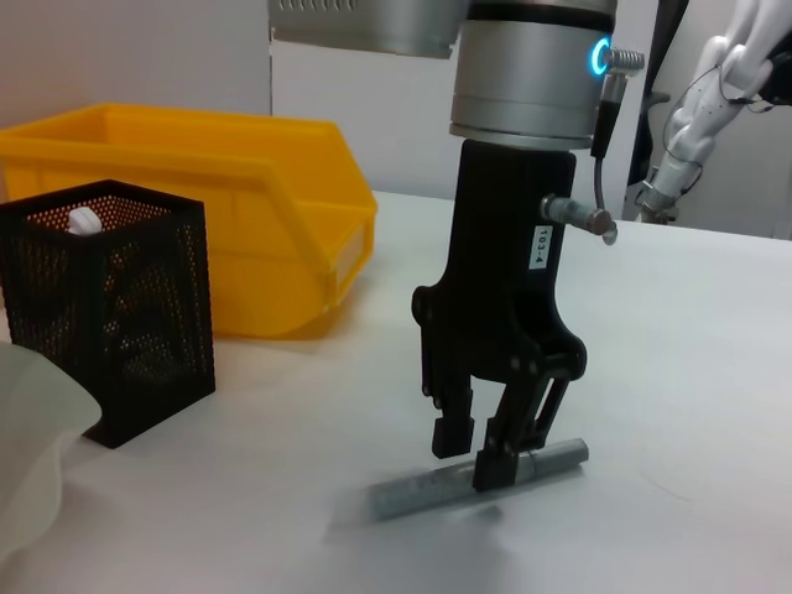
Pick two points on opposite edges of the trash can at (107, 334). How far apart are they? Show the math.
True size ≈ 14.2 cm
Edges: (98, 184), (114, 447)
Size in pixels = sqrt((114 - 98)^2 + (447 - 184)^2) = 263 px
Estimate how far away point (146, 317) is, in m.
0.367
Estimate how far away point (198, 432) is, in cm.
38.9
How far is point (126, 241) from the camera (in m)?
0.344
